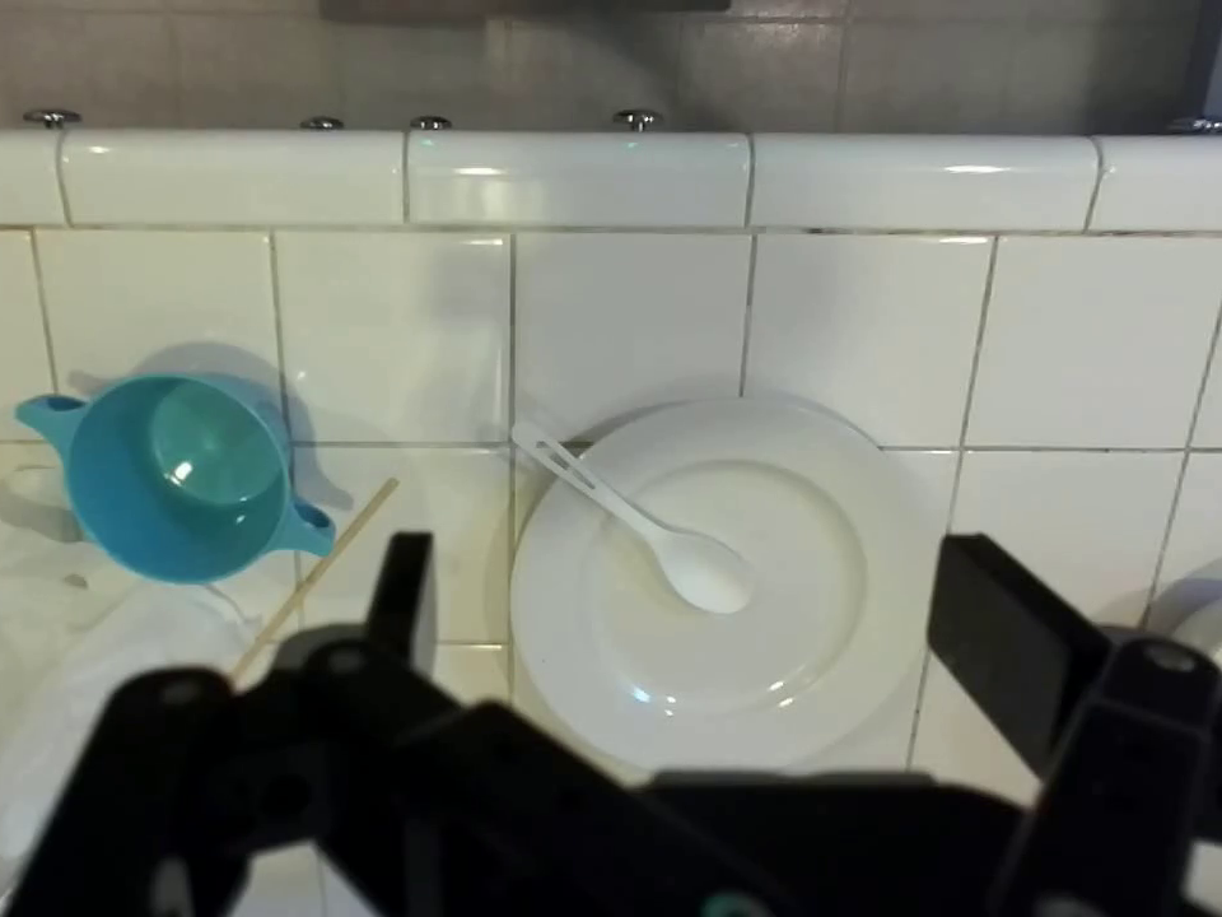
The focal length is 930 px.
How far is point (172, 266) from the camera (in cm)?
43.9
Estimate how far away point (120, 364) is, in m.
0.456
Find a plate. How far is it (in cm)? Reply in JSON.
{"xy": [792, 718], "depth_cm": 50.1}
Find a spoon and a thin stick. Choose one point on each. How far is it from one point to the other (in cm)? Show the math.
Spoon: pixel (703, 569), depth ≈ 47.9 cm
Thin stick: pixel (351, 533), depth ≈ 48.2 cm
Difference in the image plane ≈ 18.2 cm
Depth difference = 48.2 - 47.9 = 0.3 cm
Straight-line distance = √(difference in the image plane² + depth difference²) = √(18.2² + 0.3²) = 18.2 cm
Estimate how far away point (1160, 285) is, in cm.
43.7
